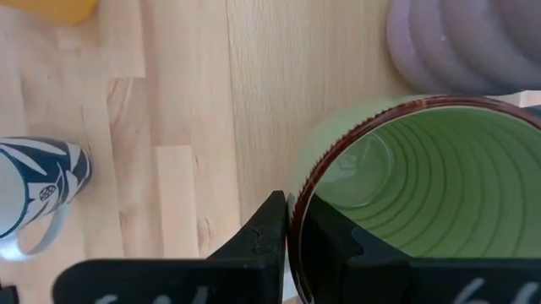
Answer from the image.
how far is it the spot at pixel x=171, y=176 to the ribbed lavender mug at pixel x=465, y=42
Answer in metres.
around 0.300 m
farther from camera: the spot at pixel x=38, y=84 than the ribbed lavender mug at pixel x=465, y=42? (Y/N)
Y
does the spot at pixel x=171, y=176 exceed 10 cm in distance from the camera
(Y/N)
Y
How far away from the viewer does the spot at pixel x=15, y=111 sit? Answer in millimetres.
around 309 mm
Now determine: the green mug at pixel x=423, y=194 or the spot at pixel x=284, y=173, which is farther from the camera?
the spot at pixel x=284, y=173
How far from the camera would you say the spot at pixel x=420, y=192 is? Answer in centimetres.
around 13.6 cm
